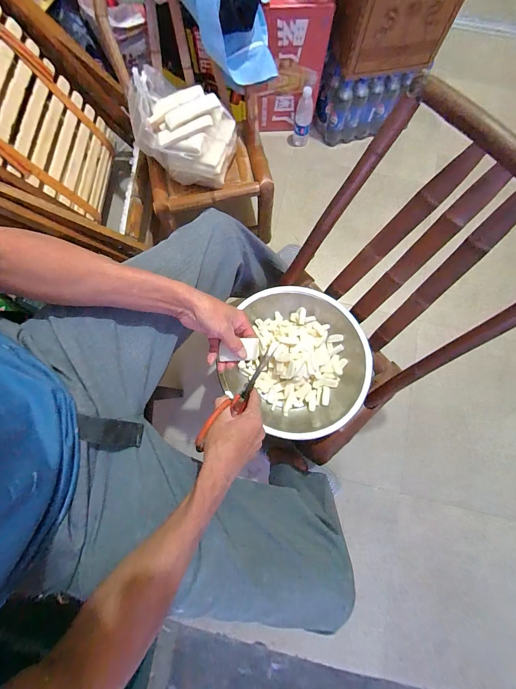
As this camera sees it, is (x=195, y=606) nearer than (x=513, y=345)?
Yes

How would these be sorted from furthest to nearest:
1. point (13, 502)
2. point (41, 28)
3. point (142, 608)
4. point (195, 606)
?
point (41, 28), point (195, 606), point (142, 608), point (13, 502)

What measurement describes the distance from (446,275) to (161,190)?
772 mm

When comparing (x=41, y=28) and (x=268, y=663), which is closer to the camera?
(x=41, y=28)

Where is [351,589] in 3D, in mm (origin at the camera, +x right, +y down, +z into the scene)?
(132, 345, 415)

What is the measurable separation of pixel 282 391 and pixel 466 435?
0.729 metres

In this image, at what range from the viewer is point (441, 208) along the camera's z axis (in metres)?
0.481

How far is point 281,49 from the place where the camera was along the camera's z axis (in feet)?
3.016

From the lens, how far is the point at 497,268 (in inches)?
42.19

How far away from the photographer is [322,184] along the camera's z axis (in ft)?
3.738

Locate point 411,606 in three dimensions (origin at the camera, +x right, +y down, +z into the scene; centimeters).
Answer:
(45.9, 78.2, 88.3)

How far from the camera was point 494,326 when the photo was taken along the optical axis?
1.549 ft

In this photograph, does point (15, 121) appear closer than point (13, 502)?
No

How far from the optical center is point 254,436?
0.432 m

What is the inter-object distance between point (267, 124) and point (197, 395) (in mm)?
1123

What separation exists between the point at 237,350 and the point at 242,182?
0.641 metres

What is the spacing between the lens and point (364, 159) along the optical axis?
1.618ft

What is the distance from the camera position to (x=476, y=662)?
877 mm

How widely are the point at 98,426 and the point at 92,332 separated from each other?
15.4 centimetres

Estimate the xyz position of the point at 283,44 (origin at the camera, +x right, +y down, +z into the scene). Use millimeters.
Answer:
(80, -967, 906)

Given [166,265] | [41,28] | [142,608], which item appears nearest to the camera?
[142,608]

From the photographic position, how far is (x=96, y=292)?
407mm

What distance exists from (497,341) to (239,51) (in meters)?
1.192
